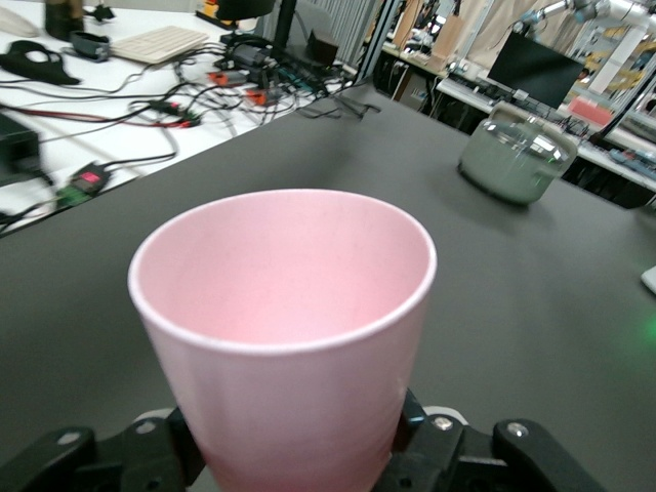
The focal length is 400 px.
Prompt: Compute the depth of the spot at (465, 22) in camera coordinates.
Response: Estimated at 261.8cm.

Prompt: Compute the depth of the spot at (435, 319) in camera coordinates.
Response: Estimated at 53.8cm.

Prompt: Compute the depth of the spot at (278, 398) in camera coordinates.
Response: Estimated at 7.6cm.

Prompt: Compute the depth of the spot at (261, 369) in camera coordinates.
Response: Estimated at 7.1cm.

